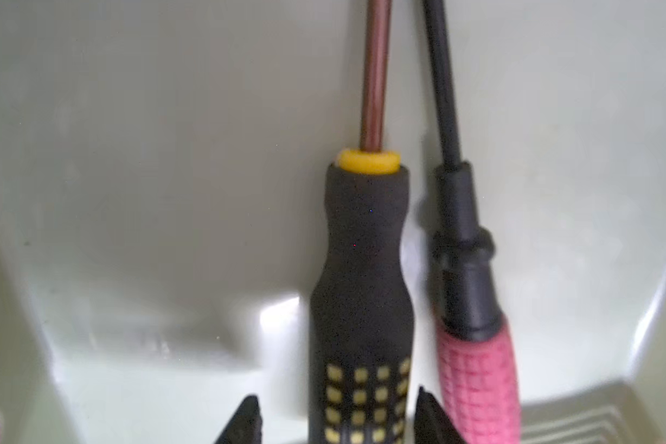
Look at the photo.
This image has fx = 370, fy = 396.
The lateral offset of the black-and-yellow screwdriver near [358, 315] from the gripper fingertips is 0.3 centimetres to the right.
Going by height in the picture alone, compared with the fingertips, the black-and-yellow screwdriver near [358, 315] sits higher.
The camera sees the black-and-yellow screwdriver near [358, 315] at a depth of 8.4 centimetres.
